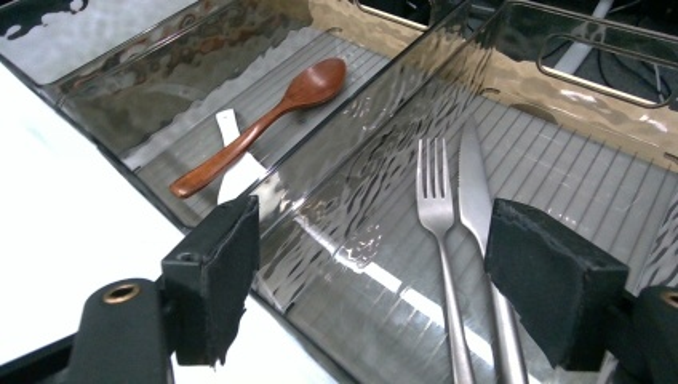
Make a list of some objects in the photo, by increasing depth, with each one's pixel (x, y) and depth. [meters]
- transparent plastic tray: [349, 261]; 0.220 m
- silver knife: [475, 202]; 0.232 m
- silver fork: [435, 205]; 0.234 m
- brown wooden spoon: [319, 84]; 0.292 m

